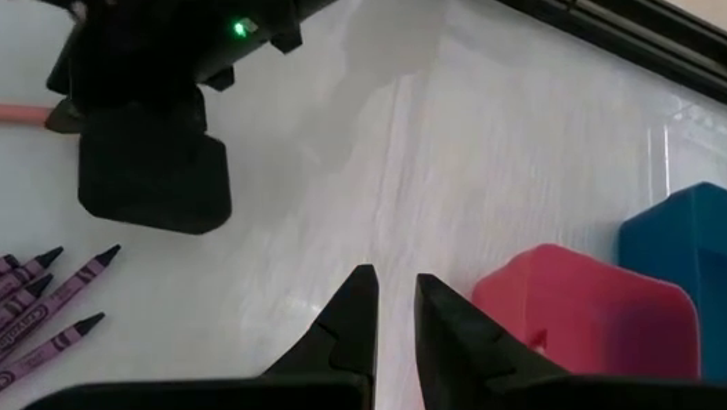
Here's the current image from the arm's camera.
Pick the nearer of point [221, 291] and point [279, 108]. Point [221, 291].
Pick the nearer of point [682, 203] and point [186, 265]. Point [186, 265].
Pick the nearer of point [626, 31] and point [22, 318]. Point [22, 318].
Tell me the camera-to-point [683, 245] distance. 308 millimeters.
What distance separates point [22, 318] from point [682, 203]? 410 millimeters.
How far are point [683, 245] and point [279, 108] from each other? 291 millimeters.
